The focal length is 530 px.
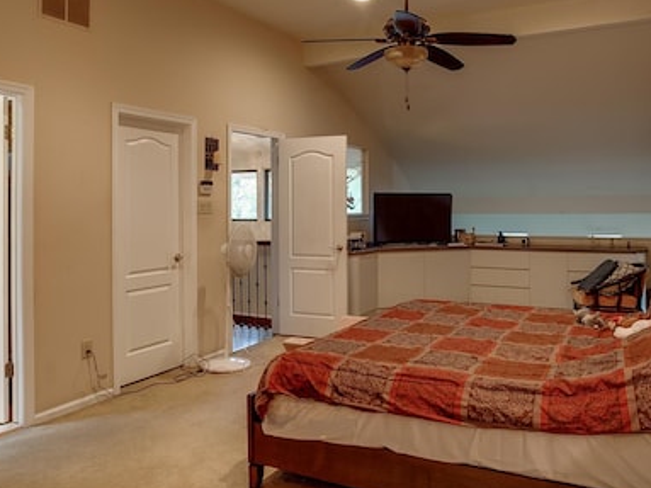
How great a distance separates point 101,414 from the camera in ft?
12.1

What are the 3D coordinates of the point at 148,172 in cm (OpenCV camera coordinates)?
(-135, -56, 426)

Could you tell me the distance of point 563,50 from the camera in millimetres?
4743

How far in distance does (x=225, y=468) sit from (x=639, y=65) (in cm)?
482

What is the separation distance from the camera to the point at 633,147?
5672 millimetres

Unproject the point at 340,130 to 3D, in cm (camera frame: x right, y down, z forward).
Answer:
(20, -139, 638)

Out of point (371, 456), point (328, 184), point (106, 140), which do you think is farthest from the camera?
point (328, 184)

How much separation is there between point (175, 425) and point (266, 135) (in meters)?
2.86

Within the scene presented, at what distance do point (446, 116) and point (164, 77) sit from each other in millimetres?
3297

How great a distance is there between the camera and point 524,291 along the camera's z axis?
6132 mm

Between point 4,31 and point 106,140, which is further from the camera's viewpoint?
point 106,140

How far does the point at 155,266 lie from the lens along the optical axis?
14.3 ft

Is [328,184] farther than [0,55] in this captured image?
Yes

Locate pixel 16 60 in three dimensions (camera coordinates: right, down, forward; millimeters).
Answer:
(-1819, -1101, 3310)

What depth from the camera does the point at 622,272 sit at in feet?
14.9

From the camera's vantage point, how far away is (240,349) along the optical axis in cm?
528

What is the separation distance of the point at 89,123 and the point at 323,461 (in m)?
2.70

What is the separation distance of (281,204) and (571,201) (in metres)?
3.86

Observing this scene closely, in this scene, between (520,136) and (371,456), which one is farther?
(520,136)

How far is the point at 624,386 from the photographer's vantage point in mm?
1863

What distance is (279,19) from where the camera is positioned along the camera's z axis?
199 inches

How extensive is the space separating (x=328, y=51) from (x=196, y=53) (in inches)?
62.8

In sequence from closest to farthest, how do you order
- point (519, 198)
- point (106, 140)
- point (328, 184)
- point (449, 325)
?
point (449, 325), point (106, 140), point (328, 184), point (519, 198)
